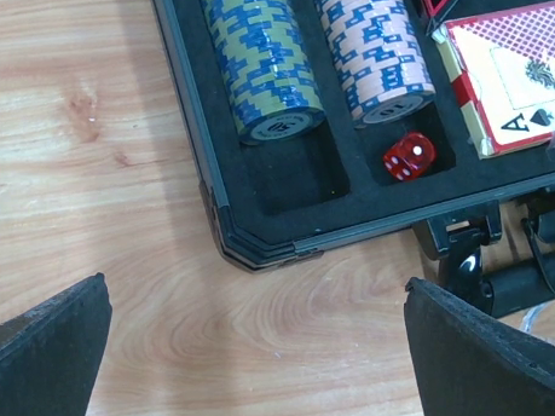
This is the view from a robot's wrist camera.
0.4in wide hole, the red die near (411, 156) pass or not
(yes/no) no
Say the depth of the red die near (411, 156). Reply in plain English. 9.3in.
